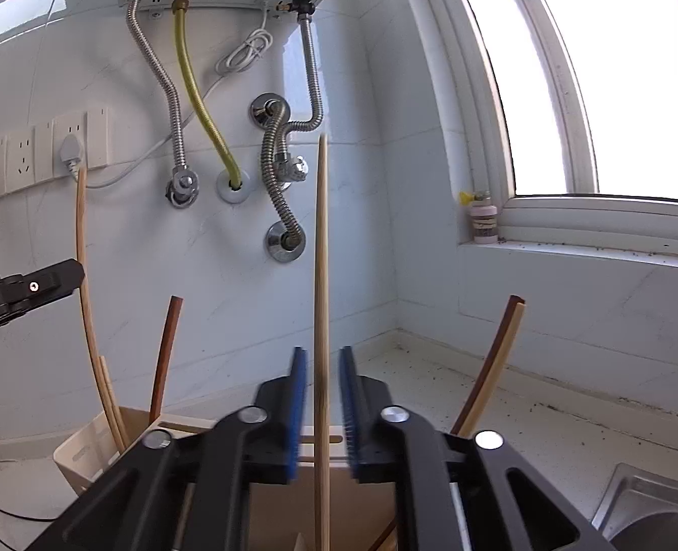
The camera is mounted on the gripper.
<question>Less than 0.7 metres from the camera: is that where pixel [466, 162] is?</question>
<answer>yes</answer>
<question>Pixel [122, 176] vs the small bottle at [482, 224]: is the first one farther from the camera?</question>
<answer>no</answer>
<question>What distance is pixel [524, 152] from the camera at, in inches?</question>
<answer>16.5 inches</answer>
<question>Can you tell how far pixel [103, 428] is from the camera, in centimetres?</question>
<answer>15.8 centimetres</answer>
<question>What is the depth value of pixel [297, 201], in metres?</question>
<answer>0.475 metres</answer>
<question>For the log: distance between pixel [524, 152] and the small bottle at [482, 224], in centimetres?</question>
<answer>15.2 centimetres</answer>
